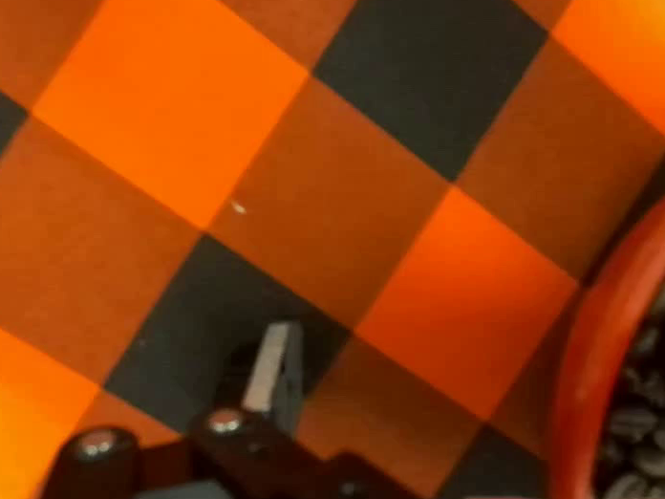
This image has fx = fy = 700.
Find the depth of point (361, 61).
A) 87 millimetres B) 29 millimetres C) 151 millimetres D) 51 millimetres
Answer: C
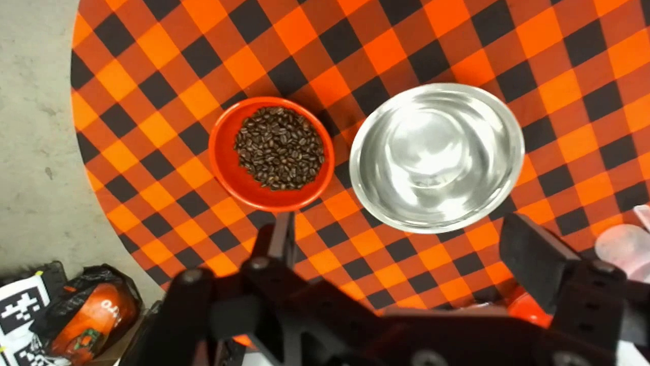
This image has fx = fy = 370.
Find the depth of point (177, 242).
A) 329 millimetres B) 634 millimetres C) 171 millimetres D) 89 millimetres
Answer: B
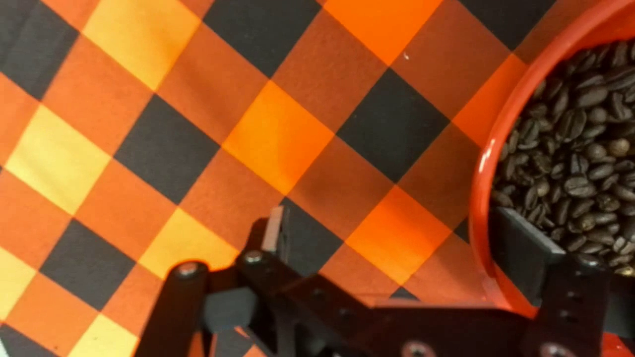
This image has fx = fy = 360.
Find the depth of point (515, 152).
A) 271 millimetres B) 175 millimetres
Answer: B
